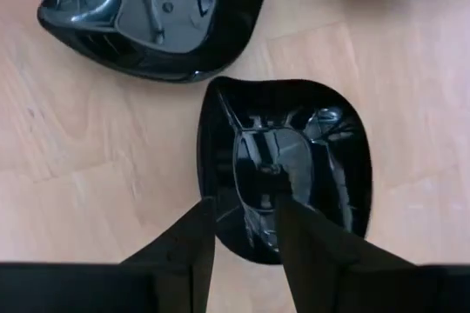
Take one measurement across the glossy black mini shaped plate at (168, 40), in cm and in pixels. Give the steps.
Real span: about 8.4 cm
Opposite edges: (62, 41), (247, 41)
Span in the image = 247 - 62 = 185 px
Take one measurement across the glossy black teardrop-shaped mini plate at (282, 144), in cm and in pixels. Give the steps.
Real span: about 8.2 cm
Opposite edges: (198, 170), (371, 170)
Span in the image = 371 - 198 = 173 px
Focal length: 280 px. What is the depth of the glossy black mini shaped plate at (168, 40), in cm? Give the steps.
Distance from the camera = focal length * real span / span in the image = 280 * 8.4 / 185 = 12.7 cm
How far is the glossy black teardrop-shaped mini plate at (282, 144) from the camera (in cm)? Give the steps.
Distance from the camera = focal length * real span / span in the image = 280 * 8.2 / 173 = 13.3 cm
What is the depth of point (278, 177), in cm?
12.8
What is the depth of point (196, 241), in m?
0.069
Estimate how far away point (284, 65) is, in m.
0.154
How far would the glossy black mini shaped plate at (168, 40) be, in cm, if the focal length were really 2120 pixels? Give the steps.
Distance from the camera = focal length * real span / span in the image = 2120 * 8.4 / 185 = 96.3 cm
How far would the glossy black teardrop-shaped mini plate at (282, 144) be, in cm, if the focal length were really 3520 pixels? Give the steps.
Distance from the camera = focal length * real span / span in the image = 3520 * 8.2 / 173 = 166.8 cm
